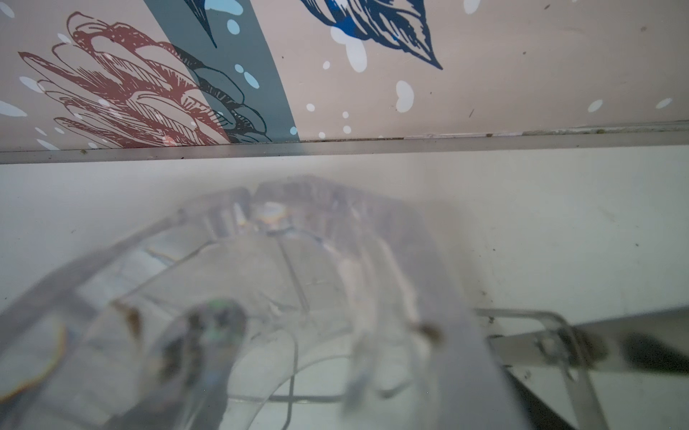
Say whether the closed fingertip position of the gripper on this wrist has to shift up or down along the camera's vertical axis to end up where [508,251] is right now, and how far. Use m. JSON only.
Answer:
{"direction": "up", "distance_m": 0.024}

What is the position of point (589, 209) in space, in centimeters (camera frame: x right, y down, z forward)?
(17.9, -0.2, 17.5)

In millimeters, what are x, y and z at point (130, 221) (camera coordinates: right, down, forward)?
(-207, 9, 235)

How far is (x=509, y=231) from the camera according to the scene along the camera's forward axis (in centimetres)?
17.6

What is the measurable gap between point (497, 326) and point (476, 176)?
0.356ft

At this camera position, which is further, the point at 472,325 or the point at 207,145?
the point at 207,145

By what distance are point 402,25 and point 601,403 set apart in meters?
0.25

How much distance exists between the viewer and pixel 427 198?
0.651ft

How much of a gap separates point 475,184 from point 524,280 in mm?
75

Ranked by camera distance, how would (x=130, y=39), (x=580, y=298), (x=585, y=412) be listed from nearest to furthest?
(x=585, y=412), (x=580, y=298), (x=130, y=39)

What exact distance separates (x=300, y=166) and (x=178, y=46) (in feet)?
0.46

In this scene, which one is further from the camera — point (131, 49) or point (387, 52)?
point (131, 49)

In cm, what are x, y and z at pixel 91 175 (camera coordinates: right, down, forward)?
(-28.5, -3.8, 27.3)

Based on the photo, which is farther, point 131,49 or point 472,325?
point 131,49

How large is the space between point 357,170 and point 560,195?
0.16 m

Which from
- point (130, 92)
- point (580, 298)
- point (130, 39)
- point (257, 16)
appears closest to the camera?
point (580, 298)

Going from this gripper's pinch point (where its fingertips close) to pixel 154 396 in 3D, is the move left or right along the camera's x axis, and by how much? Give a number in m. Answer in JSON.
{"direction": "left", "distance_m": 0.123}

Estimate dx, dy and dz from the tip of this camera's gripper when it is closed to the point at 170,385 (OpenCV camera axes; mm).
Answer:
(-114, 58, 67)

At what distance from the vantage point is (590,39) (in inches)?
6.85

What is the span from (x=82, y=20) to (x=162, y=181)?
13.3 cm

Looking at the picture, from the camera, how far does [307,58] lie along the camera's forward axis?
207 mm

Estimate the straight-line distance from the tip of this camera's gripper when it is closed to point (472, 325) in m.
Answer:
0.10

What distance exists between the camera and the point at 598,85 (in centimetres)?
19.7

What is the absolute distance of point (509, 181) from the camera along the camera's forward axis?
0.19 m

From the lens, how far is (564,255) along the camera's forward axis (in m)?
0.16

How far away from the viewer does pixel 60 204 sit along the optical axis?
26.0cm

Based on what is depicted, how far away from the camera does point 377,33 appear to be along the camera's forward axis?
187 millimetres
